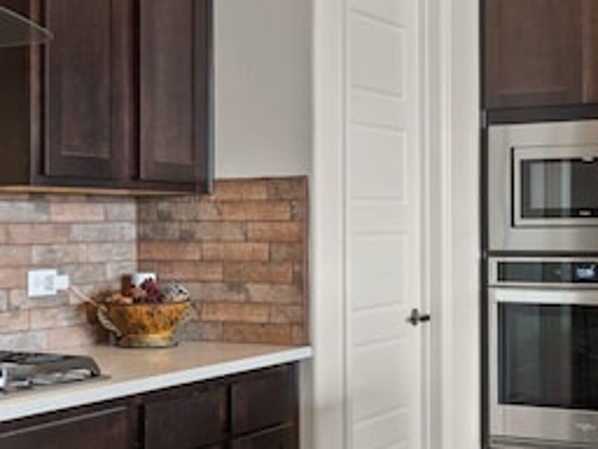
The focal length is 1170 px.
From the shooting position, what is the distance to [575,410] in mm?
4752

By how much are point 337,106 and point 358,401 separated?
3.47 ft

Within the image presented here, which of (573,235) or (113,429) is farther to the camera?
(573,235)

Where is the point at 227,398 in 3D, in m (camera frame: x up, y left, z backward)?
(-0.49, 0.20, -3.30)

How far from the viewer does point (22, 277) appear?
3527 millimetres

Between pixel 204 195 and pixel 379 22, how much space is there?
106cm

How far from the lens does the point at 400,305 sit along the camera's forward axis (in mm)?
4519

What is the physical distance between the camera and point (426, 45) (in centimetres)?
470

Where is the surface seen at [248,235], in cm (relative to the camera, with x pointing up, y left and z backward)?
(-3, 16, -381)

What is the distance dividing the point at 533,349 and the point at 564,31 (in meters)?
1.32

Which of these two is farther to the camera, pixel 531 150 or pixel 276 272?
pixel 531 150

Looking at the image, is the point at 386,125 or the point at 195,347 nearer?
the point at 195,347

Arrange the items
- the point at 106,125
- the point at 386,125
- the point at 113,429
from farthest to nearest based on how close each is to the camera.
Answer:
the point at 386,125 > the point at 106,125 > the point at 113,429

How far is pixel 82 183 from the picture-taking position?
10.8ft

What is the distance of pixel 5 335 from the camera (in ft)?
11.4

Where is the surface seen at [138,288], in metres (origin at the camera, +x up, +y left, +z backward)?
(-0.20, 0.50, -3.68)

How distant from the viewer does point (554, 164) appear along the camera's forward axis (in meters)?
4.81

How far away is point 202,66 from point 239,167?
1.15ft

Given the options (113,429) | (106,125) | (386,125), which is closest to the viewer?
(113,429)

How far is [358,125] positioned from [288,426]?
3.88 feet

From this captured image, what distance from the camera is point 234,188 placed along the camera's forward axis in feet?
12.6

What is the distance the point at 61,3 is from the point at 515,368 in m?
2.58

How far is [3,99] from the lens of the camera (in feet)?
10.4
